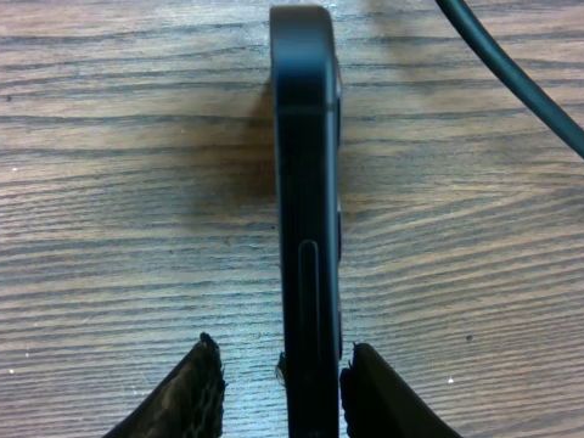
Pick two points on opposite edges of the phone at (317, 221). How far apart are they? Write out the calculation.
Physical size ≈ 1.1 cm
Edges: (279, 222), (340, 221)
Size in pixels = √((340 − 279)² + (222 − 221)²) = 61 px
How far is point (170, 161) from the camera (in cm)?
12.2
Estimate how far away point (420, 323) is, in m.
0.142
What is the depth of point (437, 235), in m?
0.133
